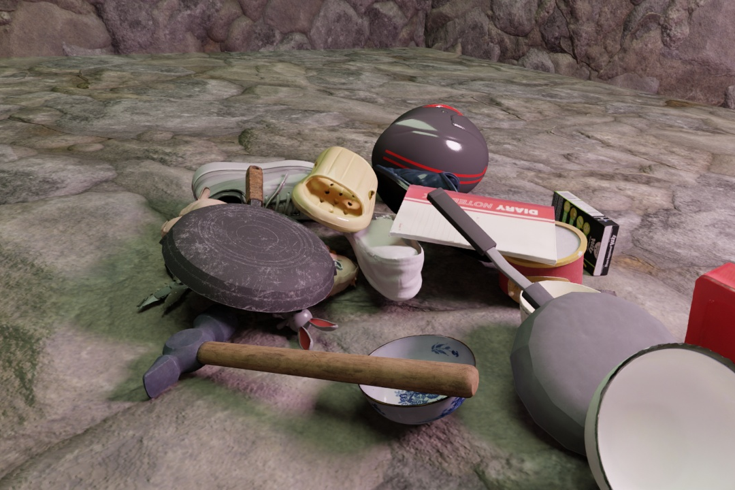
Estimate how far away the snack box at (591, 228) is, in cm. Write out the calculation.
Opposite edges: (557, 191), (607, 274)
Actual size across the view ≈ 15.2 cm
Size in the image = √((607 − 557)² + (274 − 191)²) = 97 px
Focal length ≈ 620 px
Depth = focal length × actual size / size in the image = 620 × 15.2 / 97 = 97.2 cm
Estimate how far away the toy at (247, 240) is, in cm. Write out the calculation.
Opposite edges: (165, 265), (357, 265)
Actual size across the view ≈ 26.0 cm
Size in the image = 357 − 165 = 192 px
Depth = focal length × actual size / size in the image = 620 × 26.0 / 192 = 84.0 cm
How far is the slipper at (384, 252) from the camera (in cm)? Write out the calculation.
Opposite edges: (369, 222), (416, 294)
Actual size across the view ≈ 11.8 cm
Size in the image = √((416 − 369)² + (294 − 222)²) = 86 px
Depth = focal length × actual size / size in the image = 620 × 11.8 / 86 = 85.1 cm
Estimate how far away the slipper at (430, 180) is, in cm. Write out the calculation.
Opposite edges: (379, 194), (489, 262)
Actual size across the view ≈ 20.2 cm
Size in the image = √((489 − 379)² + (262 − 194)²) = 129 px
Depth = focal length × actual size / size in the image = 620 × 20.2 / 129 = 97.1 cm
